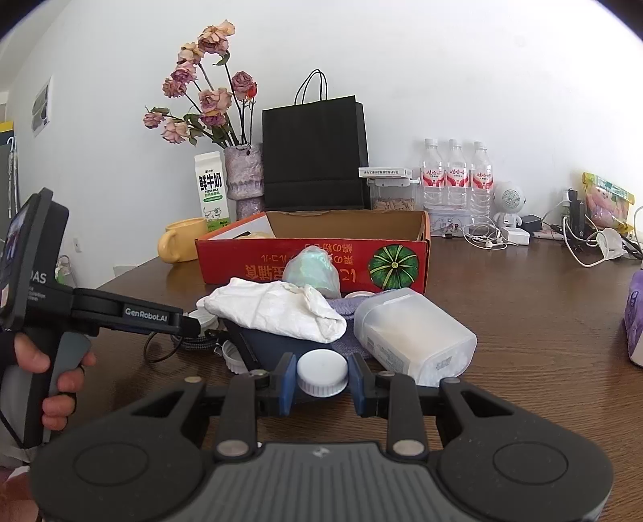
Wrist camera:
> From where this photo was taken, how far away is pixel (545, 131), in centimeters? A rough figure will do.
About 53 centimeters.
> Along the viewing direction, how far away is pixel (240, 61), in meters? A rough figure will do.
About 0.69 meters.
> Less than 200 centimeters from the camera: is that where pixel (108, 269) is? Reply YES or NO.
YES.
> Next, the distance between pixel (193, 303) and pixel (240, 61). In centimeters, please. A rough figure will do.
About 78 centimeters.
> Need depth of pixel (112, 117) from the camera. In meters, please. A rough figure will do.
About 0.89 meters.
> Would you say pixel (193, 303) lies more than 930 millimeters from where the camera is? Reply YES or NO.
NO.
